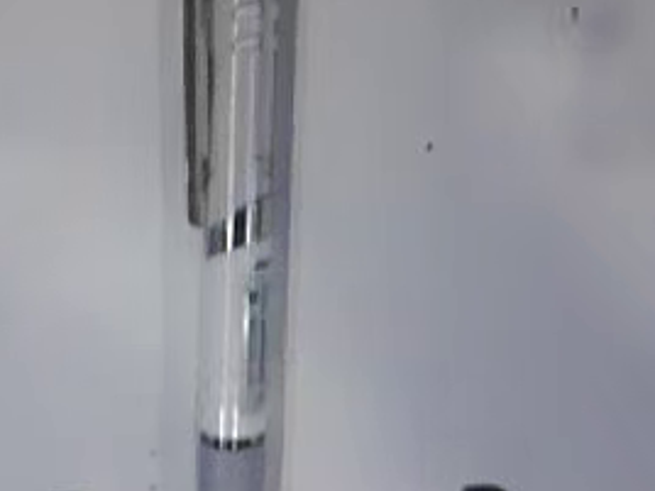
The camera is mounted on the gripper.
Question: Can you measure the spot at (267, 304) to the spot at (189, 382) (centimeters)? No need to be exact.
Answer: 2

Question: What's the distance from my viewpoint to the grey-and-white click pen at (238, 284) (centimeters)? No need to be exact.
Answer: 20

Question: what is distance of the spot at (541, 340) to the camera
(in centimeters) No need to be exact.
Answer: 20

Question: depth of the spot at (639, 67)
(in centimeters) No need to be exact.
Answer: 19

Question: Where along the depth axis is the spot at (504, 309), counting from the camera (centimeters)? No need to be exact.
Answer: 20

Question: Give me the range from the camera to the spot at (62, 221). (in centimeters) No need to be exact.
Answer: 21

